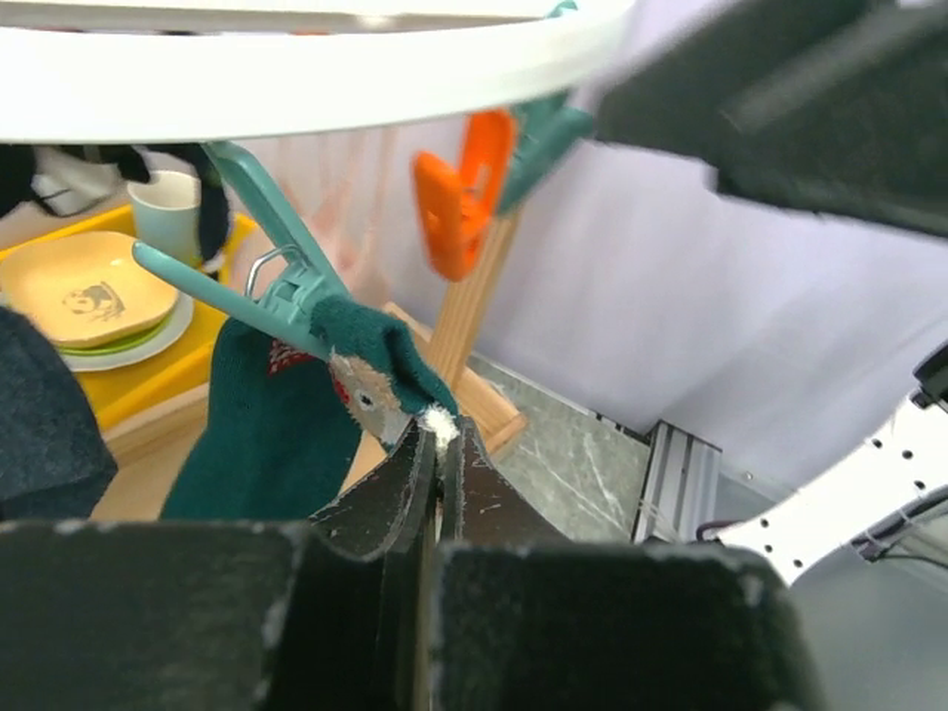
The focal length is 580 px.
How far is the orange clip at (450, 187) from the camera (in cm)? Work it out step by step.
True size ≈ 2.8 cm
Endpoints: (414, 176), (496, 201)
Apparent size = √((496 - 414)² + (201 - 176)²) = 86 px
Distance = focal length · true size / apparent size = 580 · 2.8 / 86 = 18.9 cm
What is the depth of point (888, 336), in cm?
61.7
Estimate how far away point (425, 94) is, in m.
0.126
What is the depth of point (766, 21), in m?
0.152
